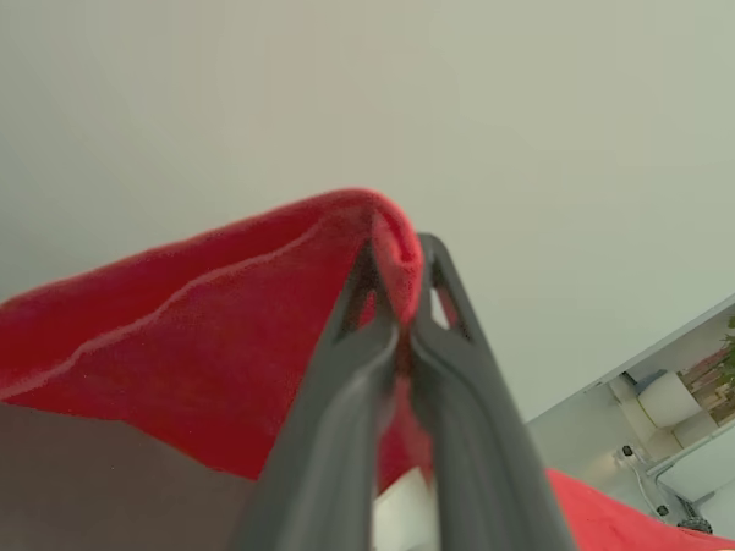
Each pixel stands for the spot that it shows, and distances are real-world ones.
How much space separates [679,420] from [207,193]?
11.523ft

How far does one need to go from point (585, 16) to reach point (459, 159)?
0.174m

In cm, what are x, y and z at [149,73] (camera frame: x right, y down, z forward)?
(-17.2, -15.9, 46.0)

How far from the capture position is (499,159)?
1.970 feet

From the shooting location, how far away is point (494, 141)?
58.2 centimetres

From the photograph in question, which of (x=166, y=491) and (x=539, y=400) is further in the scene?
(x=539, y=400)

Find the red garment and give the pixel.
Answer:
(138,350)

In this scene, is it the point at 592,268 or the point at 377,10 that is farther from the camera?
the point at 592,268

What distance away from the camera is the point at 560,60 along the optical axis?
0.538m

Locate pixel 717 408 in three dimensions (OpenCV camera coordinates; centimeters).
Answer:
(195.7, 74.6, 334.1)

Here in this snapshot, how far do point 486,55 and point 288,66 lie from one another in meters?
0.178

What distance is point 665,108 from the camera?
607 mm

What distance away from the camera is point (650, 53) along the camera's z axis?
1.826 feet

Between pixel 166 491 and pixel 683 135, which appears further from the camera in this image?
pixel 683 135

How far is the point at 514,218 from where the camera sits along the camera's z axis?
2.165 ft

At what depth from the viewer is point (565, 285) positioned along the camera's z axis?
2.486 ft

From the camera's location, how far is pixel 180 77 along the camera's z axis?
46.7 cm

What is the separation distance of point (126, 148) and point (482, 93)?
0.320 meters
